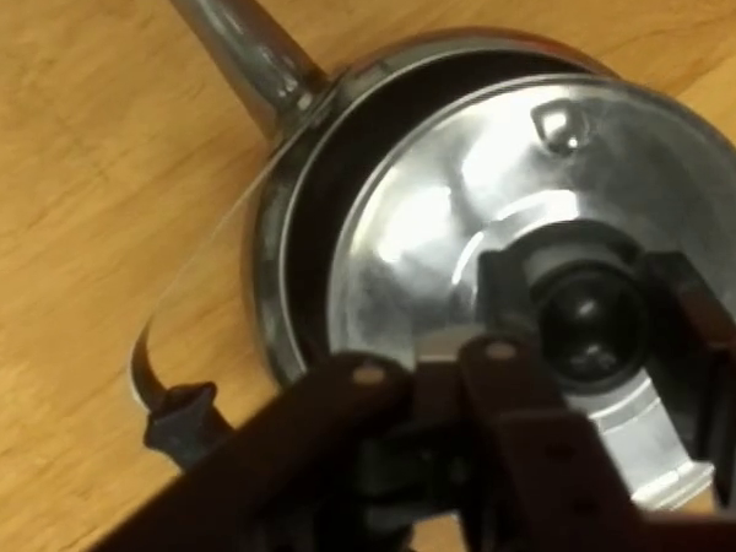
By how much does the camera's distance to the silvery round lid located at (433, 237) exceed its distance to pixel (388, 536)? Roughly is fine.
Around 5cm
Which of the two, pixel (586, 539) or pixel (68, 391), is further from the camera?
Pixel (68, 391)
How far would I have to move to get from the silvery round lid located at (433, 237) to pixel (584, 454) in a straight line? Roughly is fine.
Around 8cm
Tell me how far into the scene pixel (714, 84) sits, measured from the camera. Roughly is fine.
Around 28cm
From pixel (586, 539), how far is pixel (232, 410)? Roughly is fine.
Around 19cm
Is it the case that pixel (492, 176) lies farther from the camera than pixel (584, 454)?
Yes
